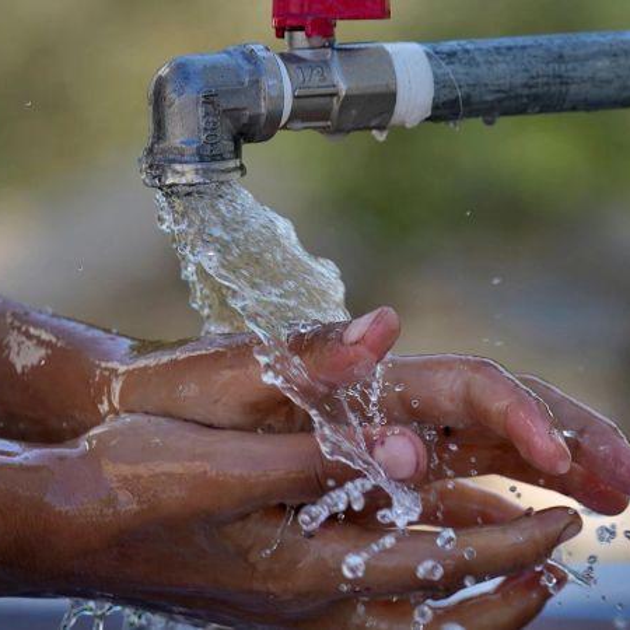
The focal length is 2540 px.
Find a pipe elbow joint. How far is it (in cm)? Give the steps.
Pixel: (212, 114)
Endpoints: (143, 179), (273, 55)
Apparent size = √((273 − 143)² + (179 − 55)²) = 180 px
Real size ≈ 6.0 cm
Distance from the camera = focal length × real size ÷ apparent size = 2540 × 6.0 ÷ 180 = 84.7 cm
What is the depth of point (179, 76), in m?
0.841
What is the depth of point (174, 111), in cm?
84.1
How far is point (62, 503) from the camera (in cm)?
83.4
